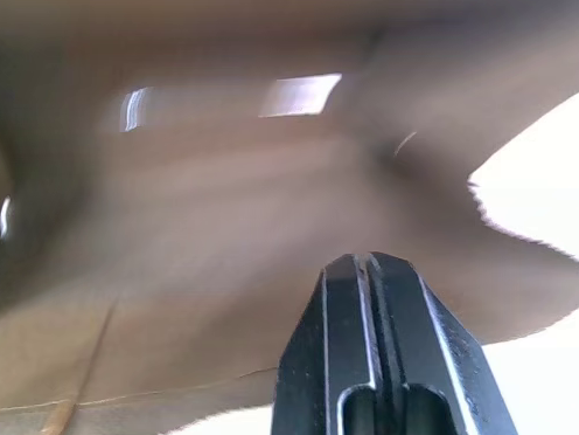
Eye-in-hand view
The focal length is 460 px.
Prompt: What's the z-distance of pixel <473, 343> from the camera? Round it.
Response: 7 centimeters

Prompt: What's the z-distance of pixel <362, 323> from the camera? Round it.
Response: 7 centimeters

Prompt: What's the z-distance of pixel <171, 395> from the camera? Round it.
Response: 9 centimeters

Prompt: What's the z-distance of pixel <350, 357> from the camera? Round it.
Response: 6 centimeters

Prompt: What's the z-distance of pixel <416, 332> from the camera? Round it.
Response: 7 centimeters

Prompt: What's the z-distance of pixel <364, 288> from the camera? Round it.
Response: 8 centimeters

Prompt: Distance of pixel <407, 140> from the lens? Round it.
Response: 19 centimeters

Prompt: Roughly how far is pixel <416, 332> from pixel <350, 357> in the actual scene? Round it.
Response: 1 centimeter

